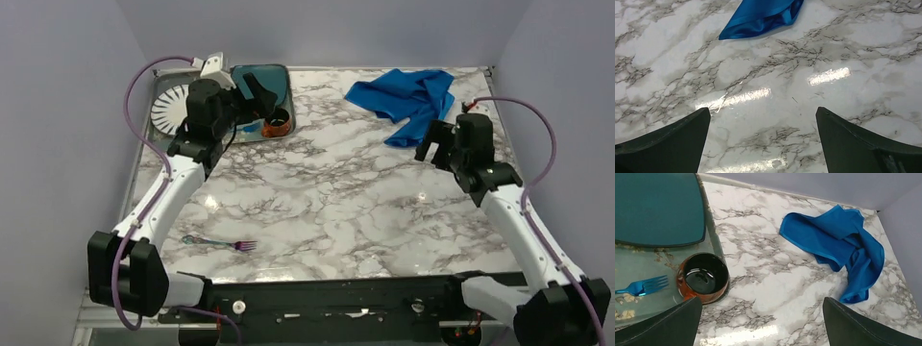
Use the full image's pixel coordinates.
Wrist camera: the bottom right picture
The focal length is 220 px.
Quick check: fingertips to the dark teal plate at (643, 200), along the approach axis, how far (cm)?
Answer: 25.8 centimetres.
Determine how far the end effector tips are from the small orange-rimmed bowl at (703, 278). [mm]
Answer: 253 millimetres.
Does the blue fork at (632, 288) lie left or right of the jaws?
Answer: Left.
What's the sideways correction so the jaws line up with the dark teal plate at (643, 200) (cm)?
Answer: Left by 21.4 centimetres.
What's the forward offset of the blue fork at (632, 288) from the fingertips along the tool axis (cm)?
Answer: 11.8 centimetres.
